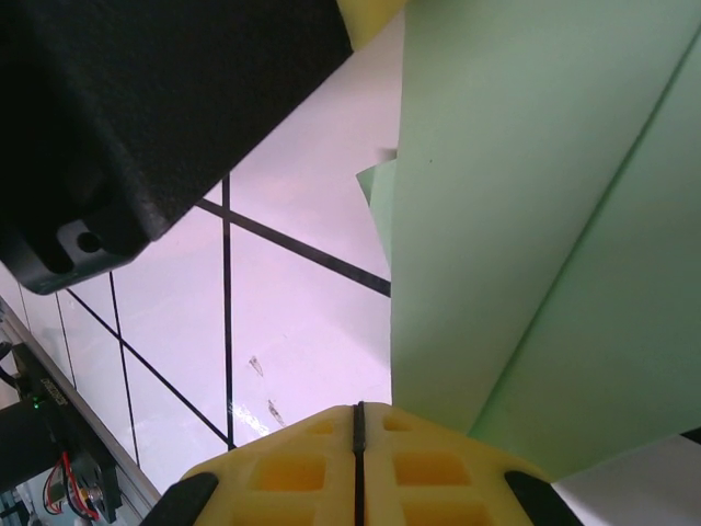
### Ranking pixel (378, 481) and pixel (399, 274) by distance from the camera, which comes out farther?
pixel (399, 274)

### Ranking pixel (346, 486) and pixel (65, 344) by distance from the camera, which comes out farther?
pixel (65, 344)

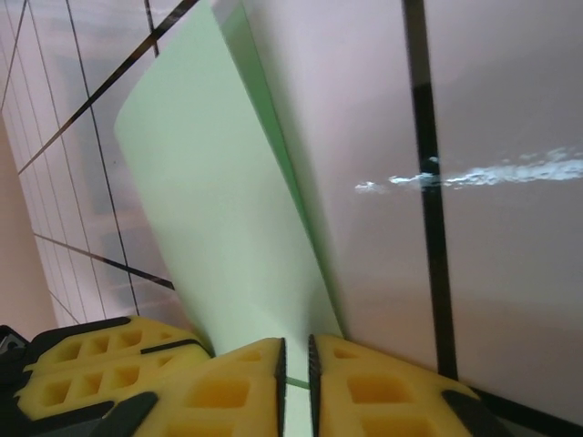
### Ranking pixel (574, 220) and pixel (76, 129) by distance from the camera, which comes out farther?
pixel (76, 129)

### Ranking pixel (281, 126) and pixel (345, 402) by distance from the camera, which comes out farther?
pixel (281, 126)

